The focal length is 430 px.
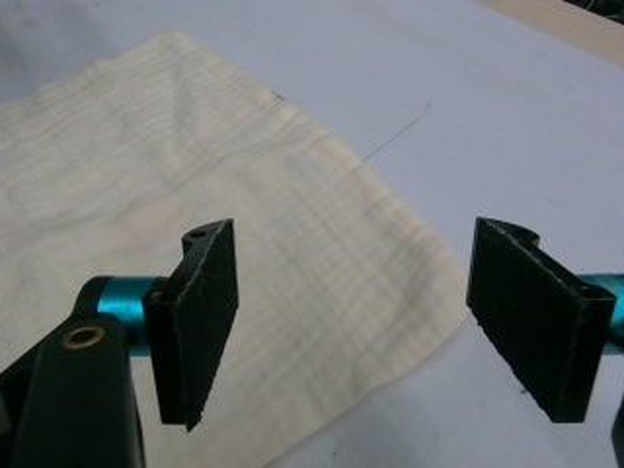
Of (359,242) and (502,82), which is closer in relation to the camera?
(359,242)

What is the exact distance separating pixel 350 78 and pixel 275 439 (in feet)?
0.694

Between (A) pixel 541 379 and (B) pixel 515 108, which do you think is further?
(B) pixel 515 108

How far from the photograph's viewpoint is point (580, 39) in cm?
28.2

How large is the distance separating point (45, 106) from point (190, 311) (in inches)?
10.63

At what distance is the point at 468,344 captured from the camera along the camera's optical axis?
0.574ft

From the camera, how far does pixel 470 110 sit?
248 millimetres

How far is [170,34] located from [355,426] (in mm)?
294

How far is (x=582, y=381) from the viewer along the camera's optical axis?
72 millimetres

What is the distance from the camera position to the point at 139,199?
0.742 feet

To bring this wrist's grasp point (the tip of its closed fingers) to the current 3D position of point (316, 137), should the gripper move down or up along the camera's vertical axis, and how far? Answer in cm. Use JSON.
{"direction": "up", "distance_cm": 6.2}

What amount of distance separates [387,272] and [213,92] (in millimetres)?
165

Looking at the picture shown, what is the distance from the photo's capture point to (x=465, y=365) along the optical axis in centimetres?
17.0

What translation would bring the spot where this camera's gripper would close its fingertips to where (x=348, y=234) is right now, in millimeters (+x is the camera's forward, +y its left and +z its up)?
(94, -9, 6)

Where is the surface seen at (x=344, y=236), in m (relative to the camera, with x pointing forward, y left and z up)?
(0.206, -0.016, -0.001)

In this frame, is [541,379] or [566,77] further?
[566,77]

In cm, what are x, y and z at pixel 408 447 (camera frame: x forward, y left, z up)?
(15.5, -3.5, -7.8)

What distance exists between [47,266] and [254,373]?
119 millimetres

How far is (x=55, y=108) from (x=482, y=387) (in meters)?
0.294

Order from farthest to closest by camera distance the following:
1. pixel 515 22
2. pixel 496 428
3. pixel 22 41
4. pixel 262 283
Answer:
pixel 22 41
pixel 515 22
pixel 262 283
pixel 496 428

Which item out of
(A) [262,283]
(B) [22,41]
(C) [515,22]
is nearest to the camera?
(A) [262,283]

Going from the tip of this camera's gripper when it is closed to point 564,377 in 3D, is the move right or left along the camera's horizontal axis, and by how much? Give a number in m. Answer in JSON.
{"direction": "right", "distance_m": 0.035}

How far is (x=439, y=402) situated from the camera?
6.42 inches

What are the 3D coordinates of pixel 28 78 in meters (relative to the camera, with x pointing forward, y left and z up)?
(0.294, 0.199, 0.109)

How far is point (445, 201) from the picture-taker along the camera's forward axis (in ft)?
0.702

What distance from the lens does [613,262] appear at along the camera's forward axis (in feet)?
0.628

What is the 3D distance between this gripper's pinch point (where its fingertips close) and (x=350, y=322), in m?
0.077
